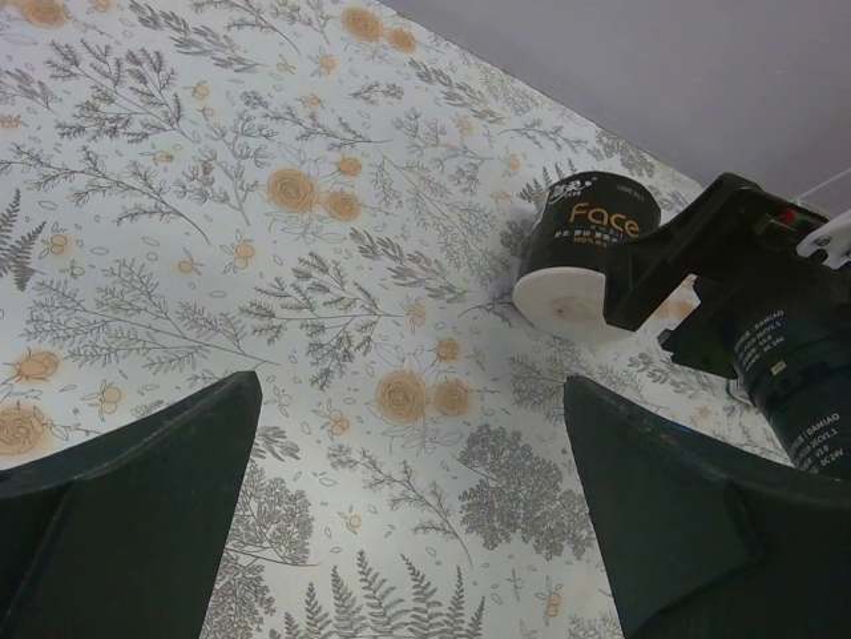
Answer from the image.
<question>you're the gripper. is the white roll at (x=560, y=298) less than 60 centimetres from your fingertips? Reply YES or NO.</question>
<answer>YES.</answer>
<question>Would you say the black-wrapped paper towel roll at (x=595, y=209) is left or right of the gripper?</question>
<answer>Right.</answer>
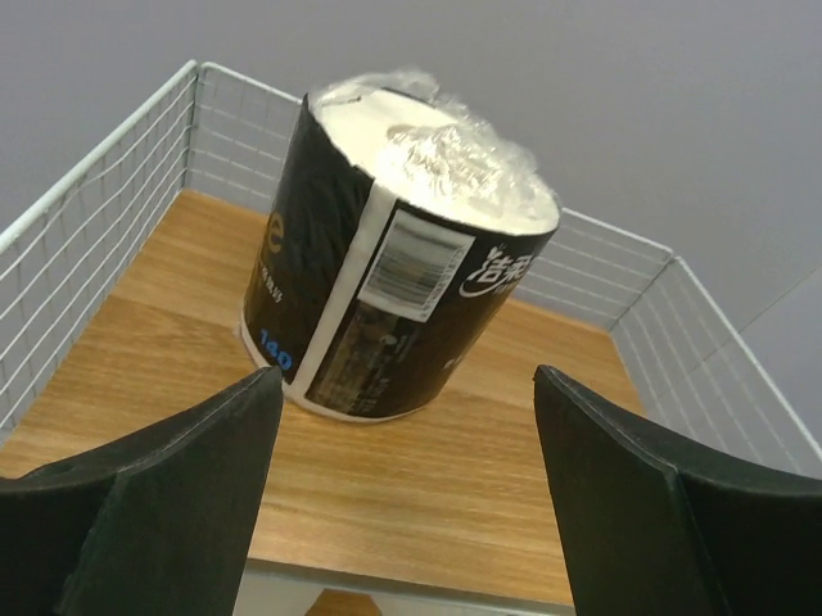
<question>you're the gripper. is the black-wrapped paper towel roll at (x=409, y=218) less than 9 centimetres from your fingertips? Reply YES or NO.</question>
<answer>YES.</answer>
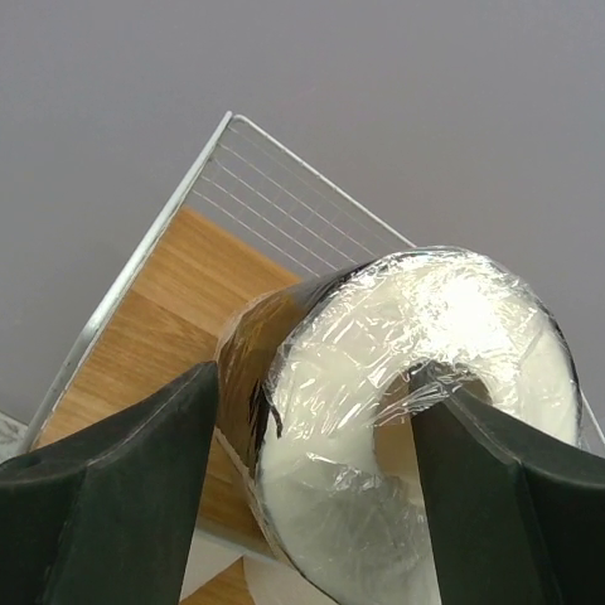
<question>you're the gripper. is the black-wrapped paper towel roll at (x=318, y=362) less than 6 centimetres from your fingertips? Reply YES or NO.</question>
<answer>YES.</answer>
